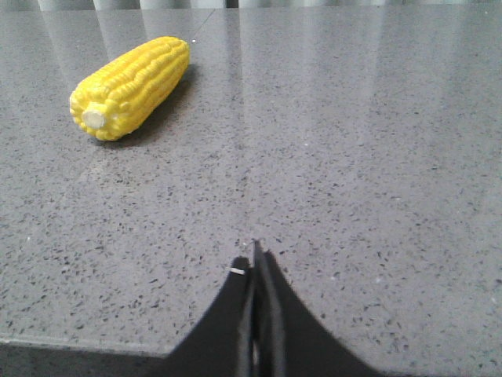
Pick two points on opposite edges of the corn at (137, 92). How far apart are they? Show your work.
True span ≈ 5.0 cm
Endpoints: (116, 59), (150, 112)
Apparent span = √((150 − 116)² + (112 − 59)²) = 63 px
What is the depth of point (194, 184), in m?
0.241
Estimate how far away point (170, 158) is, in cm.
26.9
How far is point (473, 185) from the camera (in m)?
0.230
